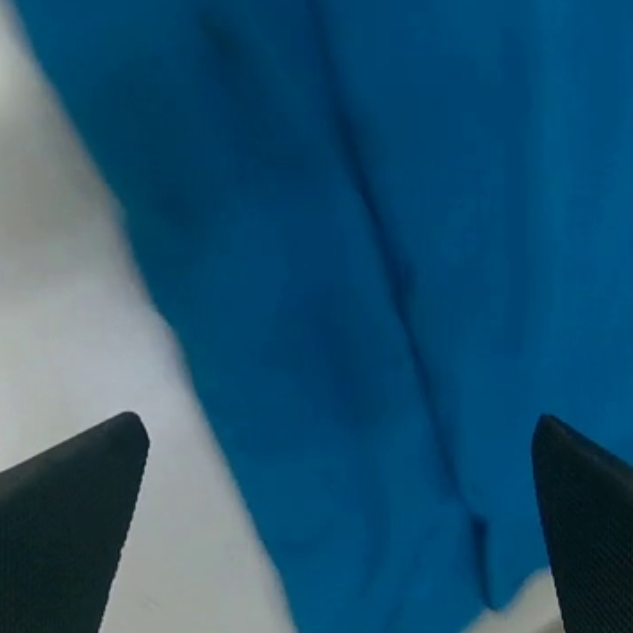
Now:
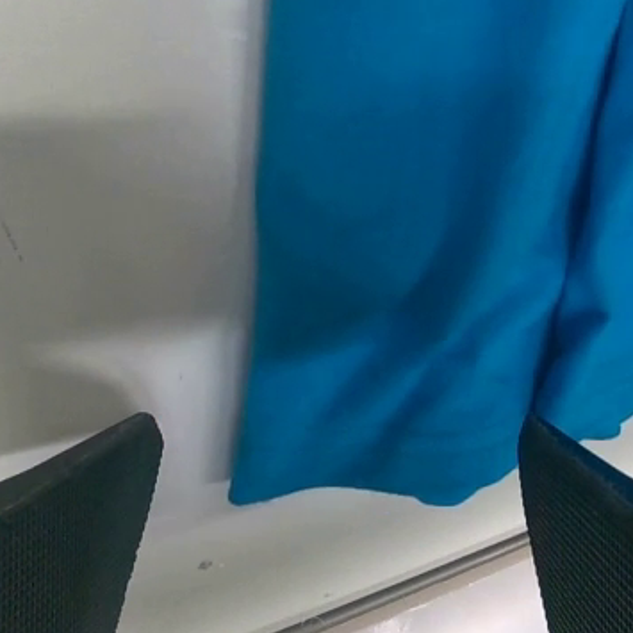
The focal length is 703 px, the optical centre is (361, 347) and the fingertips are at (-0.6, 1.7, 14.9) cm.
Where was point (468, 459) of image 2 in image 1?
[455, 608]
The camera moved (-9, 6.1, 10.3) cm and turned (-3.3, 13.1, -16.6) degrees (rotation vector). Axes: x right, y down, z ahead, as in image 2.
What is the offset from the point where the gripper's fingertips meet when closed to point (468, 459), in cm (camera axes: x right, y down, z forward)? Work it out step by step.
In image 1: (455, 608)
Lens distortion: small
Corrected for the turn = (455, 608) rotated by (3.3, -13.1, 16.6) degrees = (224, 558)
Shift in x = 224 − 468 = -244 px
Pixels from centre = 224 − 361 = -137 px
Depth = (focal length × move right − pixels from centre × move ahead) ÷ shift = (703 × (-9) − (-137) × 10.3) ÷ (-244) = (-6327 − (-1411.1)) ÷ (-244) = -4915.9 ÷ (-244) = 20.1 cm
Right of the camera = (x − centre x) × depth ÷ focal length = (468 − 361) × 20.1 ÷ 703 = 3.1 cm
Down from the camera = (y − centre y) × depth ÷ focal length = (459 − 347) × 20.1 ÷ 703 = 3.2 cm
From the fingertips = (right, down, depth) − fingertips = (3.1, 3.2, 20.1) − (-0.6, 1.7, 14.9) = (3.7, 1.5, 5.2) cm
If I closed now, would that point be between the fingertips? no
